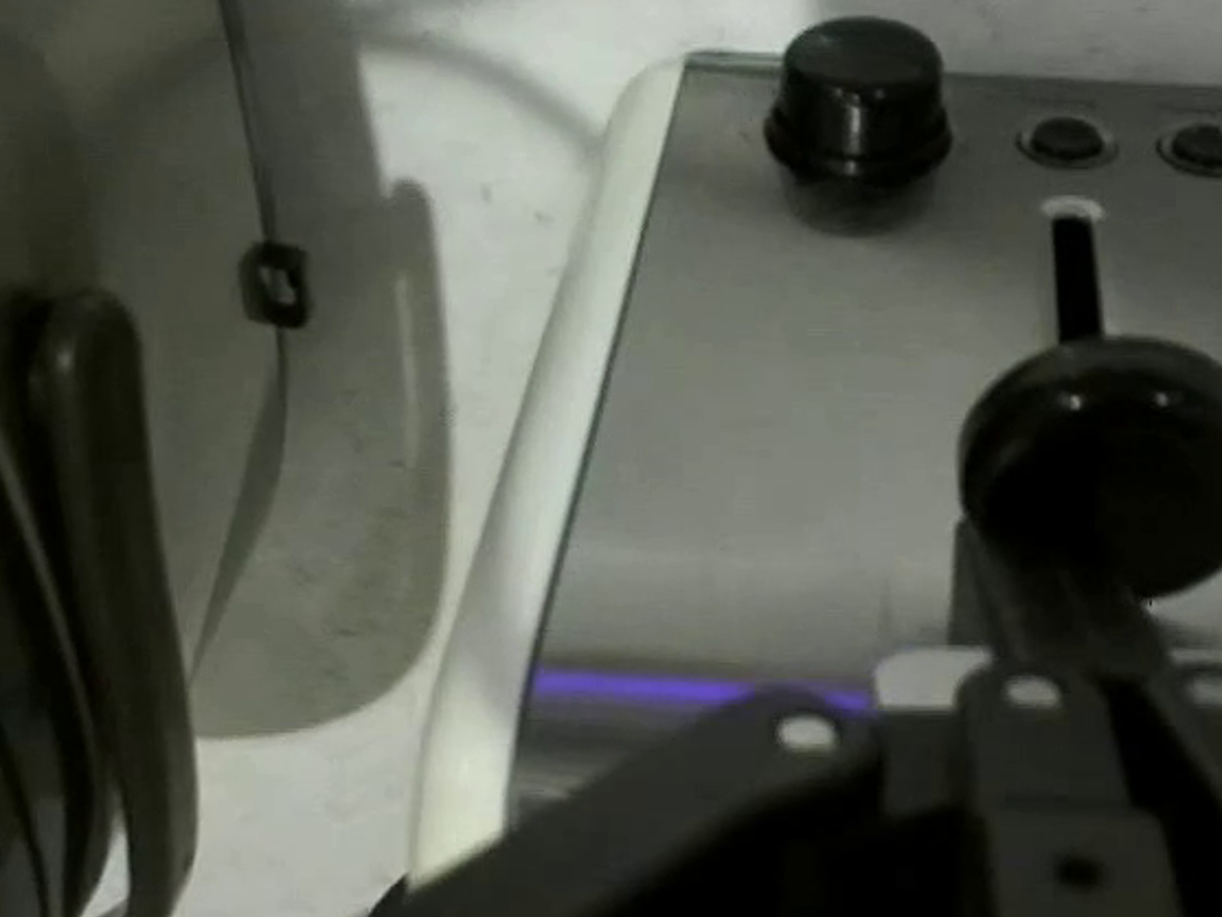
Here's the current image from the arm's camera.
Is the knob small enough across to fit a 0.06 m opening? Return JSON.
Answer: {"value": true}
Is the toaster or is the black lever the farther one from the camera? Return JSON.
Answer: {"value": "toaster"}
